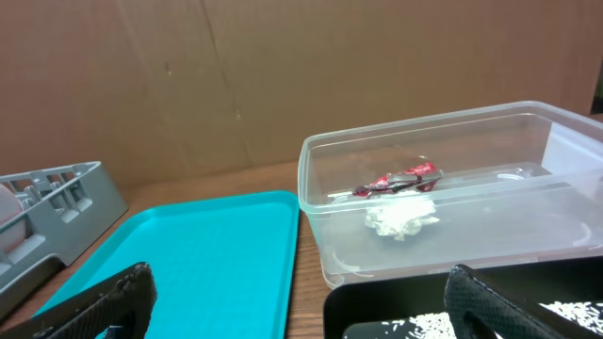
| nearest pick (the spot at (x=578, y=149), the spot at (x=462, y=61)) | the spot at (x=578, y=149) |
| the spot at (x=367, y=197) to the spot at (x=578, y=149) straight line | 235 mm |
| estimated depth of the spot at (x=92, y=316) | 68 mm |
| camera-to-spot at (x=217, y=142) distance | 632 mm |
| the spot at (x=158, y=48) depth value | 551 mm |
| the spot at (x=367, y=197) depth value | 364 mm |
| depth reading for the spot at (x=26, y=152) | 666 mm |
